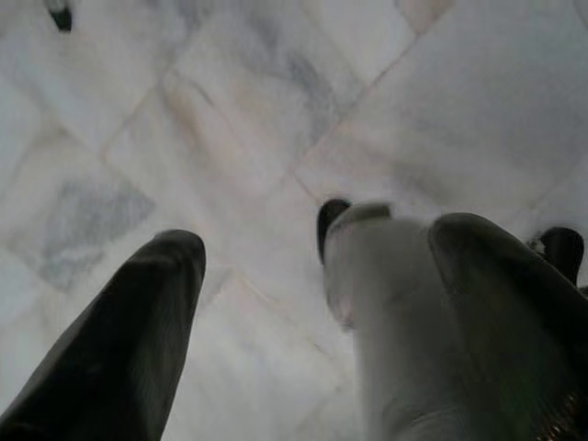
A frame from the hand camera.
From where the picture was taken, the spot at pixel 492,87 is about 586mm away.
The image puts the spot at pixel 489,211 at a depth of 604mm.
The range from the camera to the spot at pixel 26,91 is 644mm.
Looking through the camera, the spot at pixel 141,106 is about 630mm away.
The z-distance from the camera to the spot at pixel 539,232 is 603mm.
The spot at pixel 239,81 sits 613mm from the camera.
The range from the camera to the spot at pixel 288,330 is 645mm.
